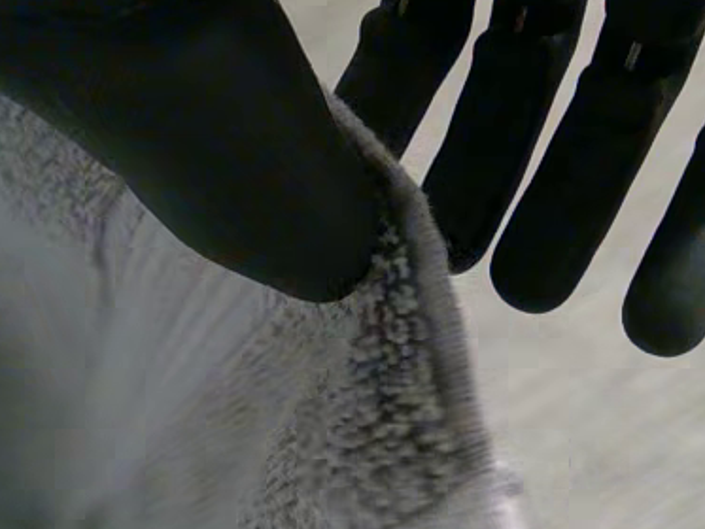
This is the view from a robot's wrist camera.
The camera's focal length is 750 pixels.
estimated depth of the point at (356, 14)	623 millimeters
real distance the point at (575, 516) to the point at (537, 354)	128 millimeters
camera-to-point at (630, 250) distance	551 millimeters
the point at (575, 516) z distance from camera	542 millimeters
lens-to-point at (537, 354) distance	560 millimeters
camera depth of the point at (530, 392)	559 millimeters
